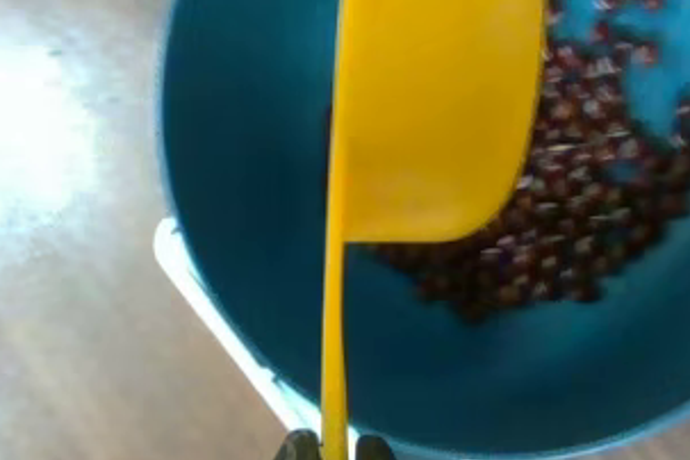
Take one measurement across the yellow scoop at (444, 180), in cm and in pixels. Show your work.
True size ≈ 2.8 cm
Edges: (330, 173), (512, 185)
Size in the image = √((512 − 330)² + (185 − 173)²) = 182 px
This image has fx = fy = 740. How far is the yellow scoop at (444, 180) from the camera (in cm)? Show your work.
Depth = focal length × true size ÷ size in the image = 740 × 2.8 ÷ 182 = 11.4 cm
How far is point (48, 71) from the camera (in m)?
0.363
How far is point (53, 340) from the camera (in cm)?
36.1
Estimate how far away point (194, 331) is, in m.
0.325
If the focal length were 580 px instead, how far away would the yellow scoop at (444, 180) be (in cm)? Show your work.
Depth = focal length × true size ÷ size in the image = 580 × 2.8 ÷ 182 = 8.9 cm
